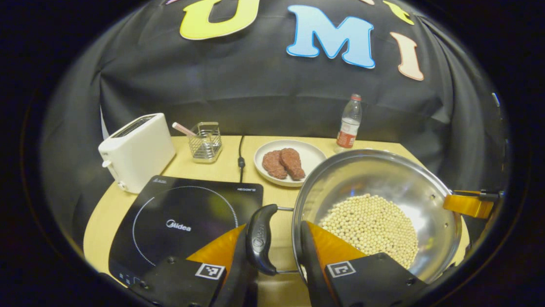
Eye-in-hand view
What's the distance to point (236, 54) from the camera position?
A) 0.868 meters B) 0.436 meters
B
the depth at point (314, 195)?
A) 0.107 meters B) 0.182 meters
B
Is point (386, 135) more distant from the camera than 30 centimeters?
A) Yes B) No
A
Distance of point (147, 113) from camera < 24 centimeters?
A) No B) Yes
A
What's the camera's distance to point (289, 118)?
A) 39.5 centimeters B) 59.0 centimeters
B
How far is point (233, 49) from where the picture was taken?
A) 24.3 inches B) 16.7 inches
B
